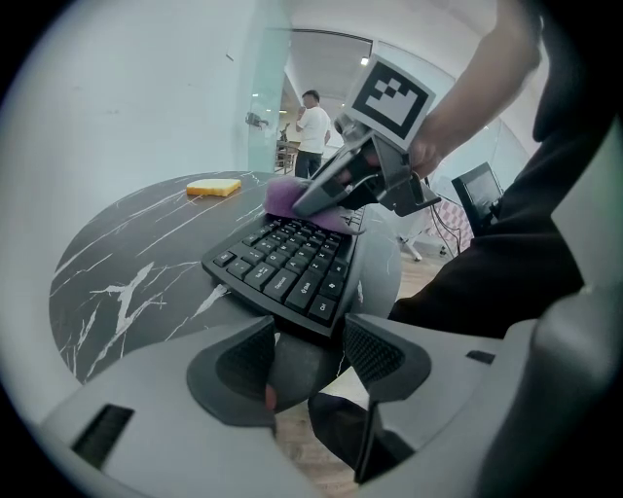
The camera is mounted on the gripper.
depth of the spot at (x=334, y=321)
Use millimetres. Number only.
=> 102
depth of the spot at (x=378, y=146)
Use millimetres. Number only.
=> 105
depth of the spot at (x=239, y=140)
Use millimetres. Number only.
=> 813
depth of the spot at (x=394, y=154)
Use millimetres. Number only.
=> 106
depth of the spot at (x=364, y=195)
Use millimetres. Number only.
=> 186
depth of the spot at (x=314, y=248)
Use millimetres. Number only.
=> 166
